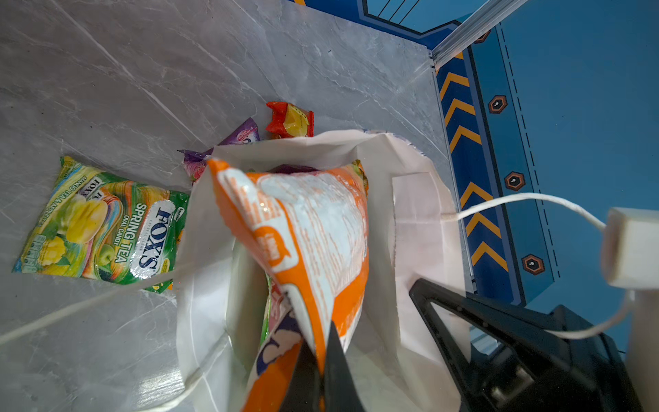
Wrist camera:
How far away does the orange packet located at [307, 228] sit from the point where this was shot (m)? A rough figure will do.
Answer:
0.08
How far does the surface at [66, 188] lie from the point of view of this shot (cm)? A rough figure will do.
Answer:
28
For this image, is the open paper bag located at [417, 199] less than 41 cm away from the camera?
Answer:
Yes
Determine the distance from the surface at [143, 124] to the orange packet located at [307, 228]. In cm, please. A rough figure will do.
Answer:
39
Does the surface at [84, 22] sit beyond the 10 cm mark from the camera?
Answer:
Yes
